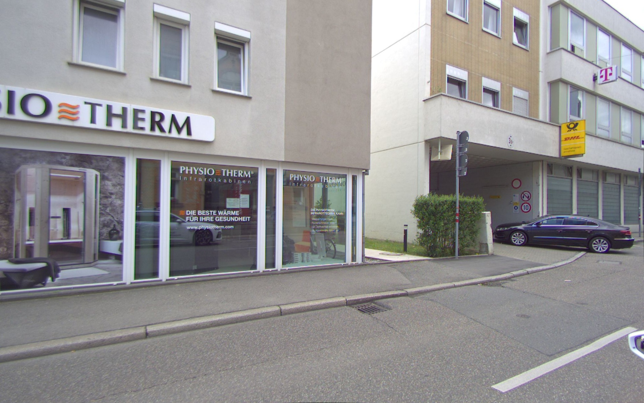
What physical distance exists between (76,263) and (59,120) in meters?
2.43

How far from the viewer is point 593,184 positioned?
843 inches

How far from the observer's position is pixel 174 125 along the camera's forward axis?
261 inches

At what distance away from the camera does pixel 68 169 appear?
5945 millimetres

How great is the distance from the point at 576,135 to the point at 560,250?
7.11 metres

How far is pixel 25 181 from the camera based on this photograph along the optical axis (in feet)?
18.5

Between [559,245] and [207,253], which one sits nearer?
[207,253]

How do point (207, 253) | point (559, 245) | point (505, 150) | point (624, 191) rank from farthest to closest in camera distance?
point (624, 191)
point (505, 150)
point (559, 245)
point (207, 253)

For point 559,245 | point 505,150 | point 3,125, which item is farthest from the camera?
point 505,150

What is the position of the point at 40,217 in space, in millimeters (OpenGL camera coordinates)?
(-4945, -226, -5740)

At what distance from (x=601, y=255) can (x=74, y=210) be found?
15203 mm

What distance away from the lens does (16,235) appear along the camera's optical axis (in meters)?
5.56

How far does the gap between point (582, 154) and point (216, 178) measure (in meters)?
20.4

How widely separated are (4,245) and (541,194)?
21375 mm

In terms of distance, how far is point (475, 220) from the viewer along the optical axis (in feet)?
37.0

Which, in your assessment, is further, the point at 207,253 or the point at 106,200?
the point at 207,253

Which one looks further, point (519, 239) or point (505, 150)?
point (505, 150)

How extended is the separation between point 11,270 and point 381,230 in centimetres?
1282

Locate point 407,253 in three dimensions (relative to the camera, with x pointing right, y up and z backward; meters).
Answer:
(2.53, -1.46, -10.14)

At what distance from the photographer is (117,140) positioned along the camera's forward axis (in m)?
6.14

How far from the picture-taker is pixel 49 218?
5.79 meters

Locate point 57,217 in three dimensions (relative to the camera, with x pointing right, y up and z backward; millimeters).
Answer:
(-4731, -228, -5858)

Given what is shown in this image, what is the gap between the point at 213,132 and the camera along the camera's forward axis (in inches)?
277
